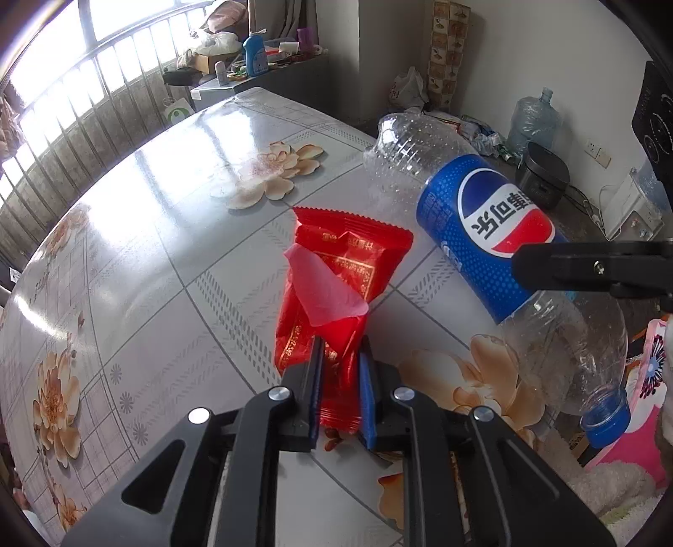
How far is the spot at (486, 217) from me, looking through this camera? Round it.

It's about 4 inches away.

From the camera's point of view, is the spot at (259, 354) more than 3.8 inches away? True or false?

True

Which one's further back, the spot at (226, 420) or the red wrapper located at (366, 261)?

The red wrapper located at (366, 261) is the farther one.

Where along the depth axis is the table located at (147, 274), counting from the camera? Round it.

The camera is 7 inches from the table located at (147, 274).

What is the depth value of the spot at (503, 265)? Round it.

I'd say 4 inches.

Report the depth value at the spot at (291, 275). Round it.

Estimated at 5 inches.

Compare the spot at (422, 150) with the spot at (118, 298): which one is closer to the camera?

The spot at (422, 150) is the nearer one.

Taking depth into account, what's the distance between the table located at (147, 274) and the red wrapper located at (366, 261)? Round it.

About 7 inches.

